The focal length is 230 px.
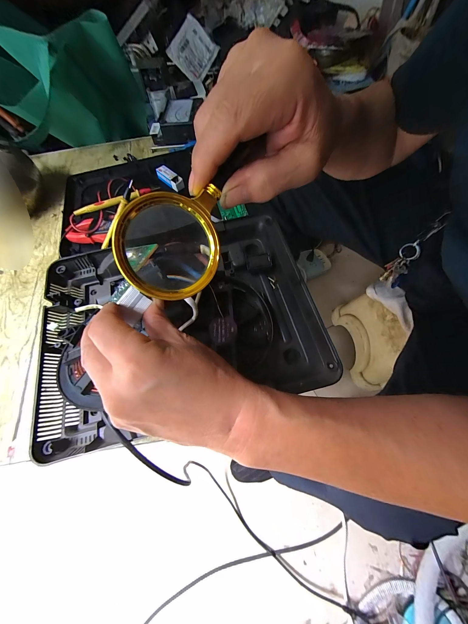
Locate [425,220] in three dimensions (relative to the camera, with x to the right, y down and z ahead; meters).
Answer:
(0.361, -0.172, 0.437)

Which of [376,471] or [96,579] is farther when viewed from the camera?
[96,579]

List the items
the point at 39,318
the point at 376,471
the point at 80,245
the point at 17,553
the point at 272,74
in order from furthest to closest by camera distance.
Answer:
the point at 17,553 → the point at 80,245 → the point at 39,318 → the point at 376,471 → the point at 272,74

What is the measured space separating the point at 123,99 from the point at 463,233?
0.752 m

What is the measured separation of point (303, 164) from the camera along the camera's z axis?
15.5 centimetres

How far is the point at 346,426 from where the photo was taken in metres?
0.163

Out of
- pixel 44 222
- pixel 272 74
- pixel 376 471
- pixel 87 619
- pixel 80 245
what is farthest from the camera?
pixel 87 619

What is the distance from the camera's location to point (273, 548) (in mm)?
581

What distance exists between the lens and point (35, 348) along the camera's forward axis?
35.4cm

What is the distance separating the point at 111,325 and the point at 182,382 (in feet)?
0.200

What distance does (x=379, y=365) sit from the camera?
0.640 metres

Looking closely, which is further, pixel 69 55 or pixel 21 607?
pixel 21 607

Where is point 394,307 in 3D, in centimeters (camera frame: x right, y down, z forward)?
(36.3, -1.1, 52.8)

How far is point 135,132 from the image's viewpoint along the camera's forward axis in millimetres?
655

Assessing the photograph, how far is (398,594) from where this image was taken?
1.727ft

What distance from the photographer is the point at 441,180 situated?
0.402 m

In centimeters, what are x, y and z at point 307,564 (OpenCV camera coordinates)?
(18.0, 61.4, 56.5)

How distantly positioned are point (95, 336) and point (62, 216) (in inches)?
17.95

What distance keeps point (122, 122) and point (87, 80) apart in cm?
12.2

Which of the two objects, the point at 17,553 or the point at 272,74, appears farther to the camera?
the point at 17,553

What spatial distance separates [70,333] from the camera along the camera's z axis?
31.2cm

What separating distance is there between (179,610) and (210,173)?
0.881 m

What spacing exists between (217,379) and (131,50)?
0.934m
